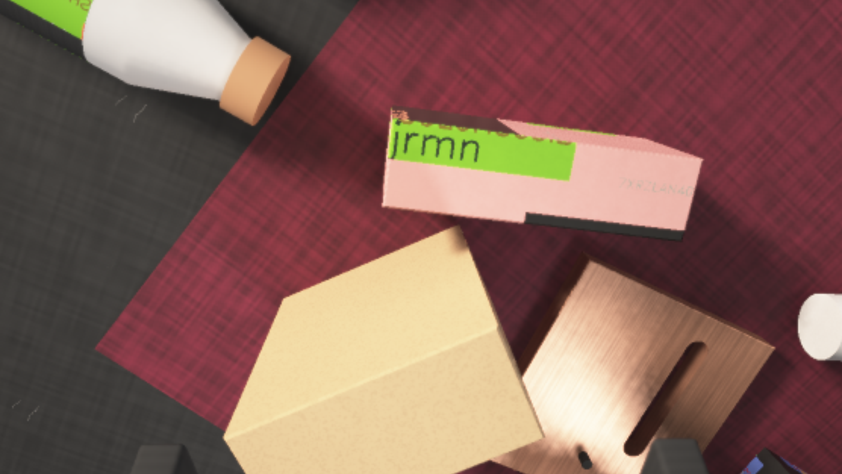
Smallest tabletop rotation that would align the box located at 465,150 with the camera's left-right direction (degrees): 7
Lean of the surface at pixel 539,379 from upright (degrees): 90
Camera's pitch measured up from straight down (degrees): 16
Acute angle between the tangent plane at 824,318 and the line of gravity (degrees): 0
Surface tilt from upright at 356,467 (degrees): 90
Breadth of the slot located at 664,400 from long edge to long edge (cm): 1.1
